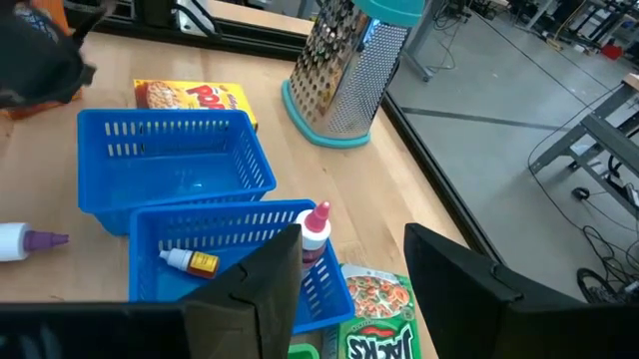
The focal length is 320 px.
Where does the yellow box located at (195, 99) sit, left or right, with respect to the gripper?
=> Confirmed: left.
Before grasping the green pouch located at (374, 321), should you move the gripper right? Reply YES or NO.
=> YES.
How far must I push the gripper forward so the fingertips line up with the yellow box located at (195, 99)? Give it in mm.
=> The yellow box located at (195, 99): 272 millimeters.
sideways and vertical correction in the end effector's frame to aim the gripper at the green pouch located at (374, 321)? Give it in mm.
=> Move the gripper 32 millimeters right and 142 millimeters down.
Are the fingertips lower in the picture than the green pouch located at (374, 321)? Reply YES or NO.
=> NO.
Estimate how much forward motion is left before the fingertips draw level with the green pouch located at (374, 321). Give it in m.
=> Roughly 0.108 meters ahead of the tips.
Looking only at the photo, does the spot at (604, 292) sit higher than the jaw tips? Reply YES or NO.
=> NO.
